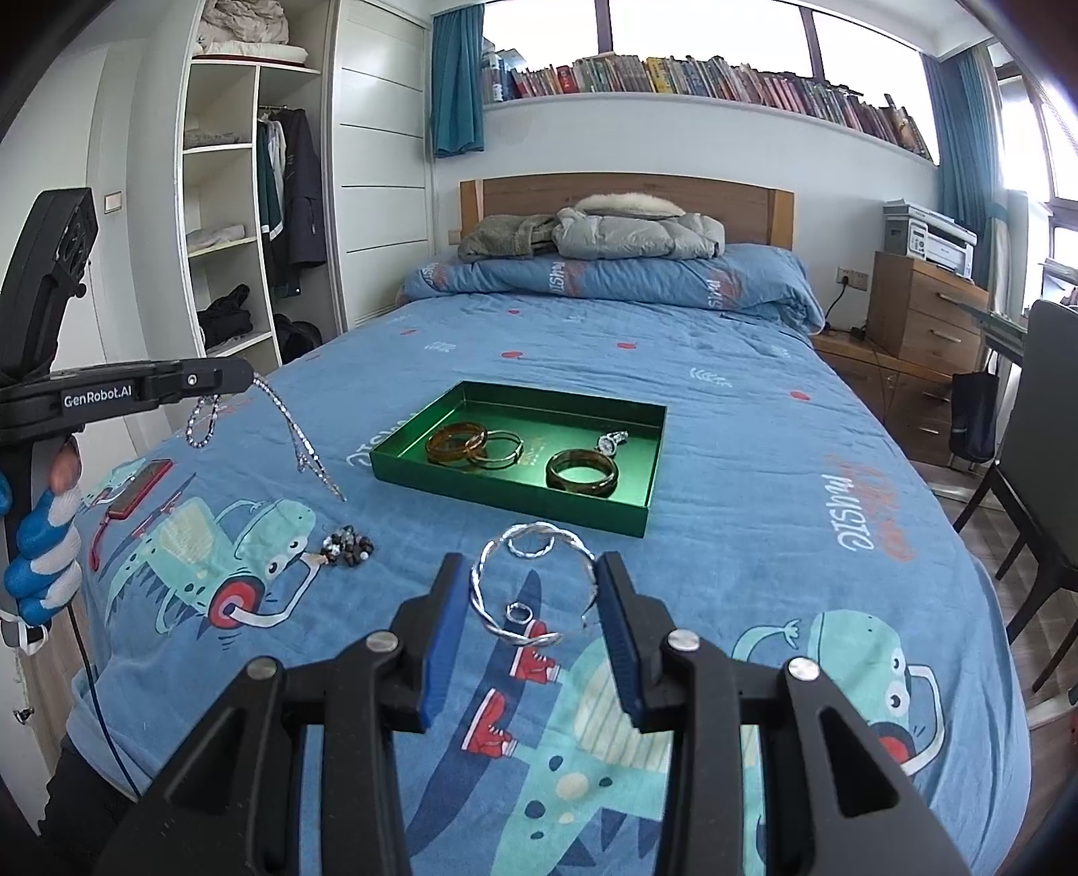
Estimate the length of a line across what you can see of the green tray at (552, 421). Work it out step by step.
Real size ~ 30.5 cm
Opposite edges: (401, 426), (655, 472)
Size in pixels = sqrt((655 - 401)**2 + (472 - 426)**2) = 258 px
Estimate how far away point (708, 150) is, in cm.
132.3
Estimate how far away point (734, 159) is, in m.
1.30
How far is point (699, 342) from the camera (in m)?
0.90
